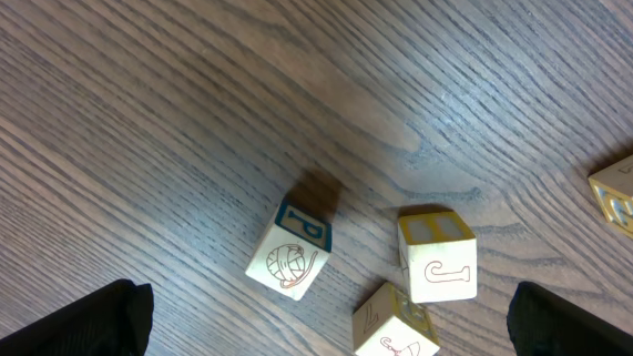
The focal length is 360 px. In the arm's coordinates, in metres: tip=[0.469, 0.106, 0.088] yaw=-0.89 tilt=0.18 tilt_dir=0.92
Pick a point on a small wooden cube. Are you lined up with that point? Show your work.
Small wooden cube: at (395, 336)
Spot straight below the gripper: (322, 190)
Offset right in the image ~ 0.037 m
Offset up in the image ~ -0.064 m
Image right, in the arm's axes = (cos(yaw), sin(yaw)) = (cos(-0.89), sin(-0.89)) = (0.629, -0.777)
Image up, in the arm's axes = (-sin(yaw), cos(yaw)) = (0.777, 0.629)
Move = offset right * image right + offset up * image up = 0.037 * (0.629, -0.777) + (-0.064) * (0.777, 0.629) = (-0.026, -0.069) m
Goal = tip + move = (0.469, 0.106) + (-0.026, -0.069) = (0.443, 0.037) m
Length of the move = sqrt((-0.026)**2 + (-0.069)**2) = 0.074 m
Lined up (within 0.02 m)? 0.074 >= 0.02, so no
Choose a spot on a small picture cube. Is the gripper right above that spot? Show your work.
Small picture cube: at (294, 247)
Spot straight below the gripper: (322, 190)
Offset right in the image ~ -0.011 m
Offset up in the image ~ -0.017 m
Image right, in the arm's axes = (cos(yaw), sin(yaw)) = (cos(-0.89), sin(-0.89)) = (0.629, -0.777)
Image up, in the arm's axes = (-sin(yaw), cos(yaw)) = (0.777, 0.629)
Move = offset right * image right + offset up * image up = -0.011 * (0.629, -0.777) + (-0.017) * (0.777, 0.629) = (-0.020, -0.002) m
Goal = tip + move = (0.469, 0.106) + (-0.020, -0.002) = (0.449, 0.104) m
Length of the move = sqrt((-0.020)**2 + (-0.002)**2) = 0.02010 m
Lined up (within 0.02 m)? 0.02010 >= 0.02, so no
